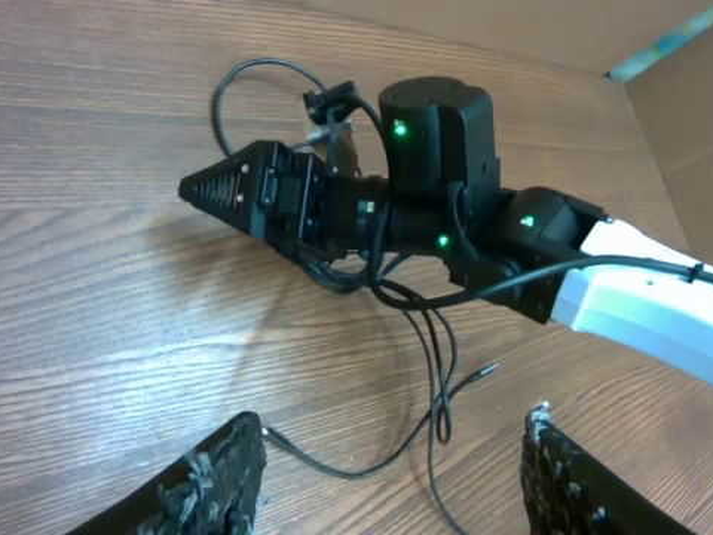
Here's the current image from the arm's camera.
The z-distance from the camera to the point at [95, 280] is thirty-nine centimetres.
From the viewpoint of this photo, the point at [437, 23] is sixty-eight centimetres away.
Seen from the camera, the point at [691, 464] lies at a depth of sixty-eight centimetres.
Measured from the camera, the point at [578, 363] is sixty-three centimetres away.
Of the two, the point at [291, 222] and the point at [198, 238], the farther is the point at [198, 238].
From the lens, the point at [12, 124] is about forty centimetres away.
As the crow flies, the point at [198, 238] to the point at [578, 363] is fifty centimetres.
